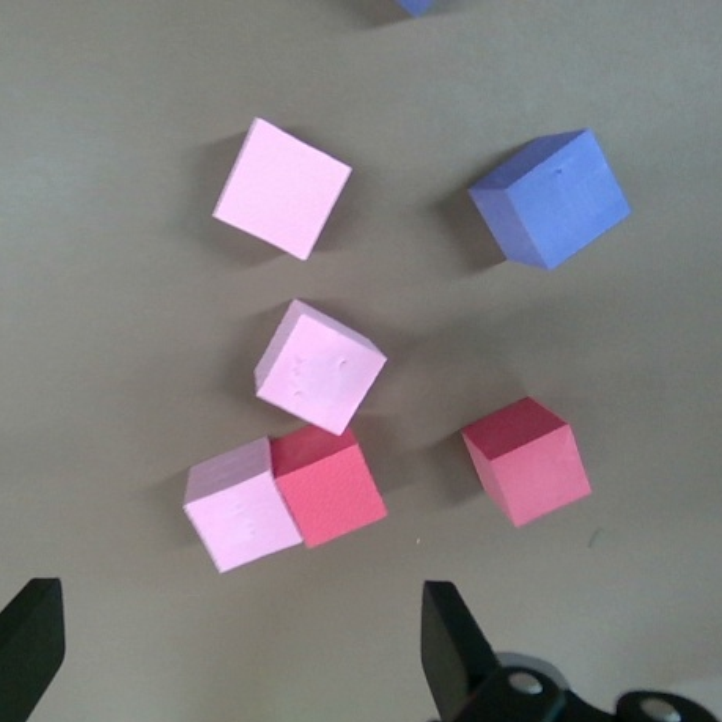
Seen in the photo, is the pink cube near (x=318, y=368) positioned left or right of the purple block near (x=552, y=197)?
left
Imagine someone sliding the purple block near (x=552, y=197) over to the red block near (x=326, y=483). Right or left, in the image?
left
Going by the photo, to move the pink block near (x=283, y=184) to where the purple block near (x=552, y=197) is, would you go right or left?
right
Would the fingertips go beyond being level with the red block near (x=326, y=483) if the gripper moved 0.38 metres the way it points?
yes
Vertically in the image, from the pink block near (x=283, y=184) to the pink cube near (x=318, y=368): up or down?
down
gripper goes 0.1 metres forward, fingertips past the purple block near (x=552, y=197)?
no
